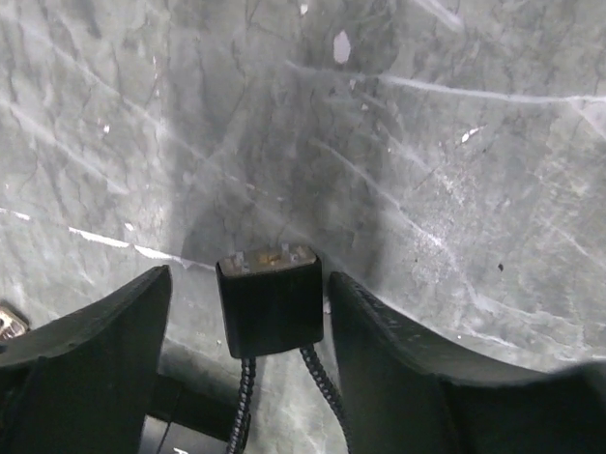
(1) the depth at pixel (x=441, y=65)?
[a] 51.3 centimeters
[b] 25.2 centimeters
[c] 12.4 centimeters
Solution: [c] 12.4 centimeters
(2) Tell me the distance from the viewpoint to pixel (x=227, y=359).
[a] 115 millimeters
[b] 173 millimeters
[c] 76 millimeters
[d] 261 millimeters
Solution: [b] 173 millimeters
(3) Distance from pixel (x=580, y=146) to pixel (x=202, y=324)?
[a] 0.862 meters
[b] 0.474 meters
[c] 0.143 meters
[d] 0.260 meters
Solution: [c] 0.143 meters
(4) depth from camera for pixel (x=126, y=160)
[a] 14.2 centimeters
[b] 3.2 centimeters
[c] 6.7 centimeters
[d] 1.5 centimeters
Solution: [a] 14.2 centimeters
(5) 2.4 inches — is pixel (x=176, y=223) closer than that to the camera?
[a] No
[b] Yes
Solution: [a] No
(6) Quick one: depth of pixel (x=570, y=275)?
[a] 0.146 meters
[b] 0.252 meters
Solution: [a] 0.146 meters
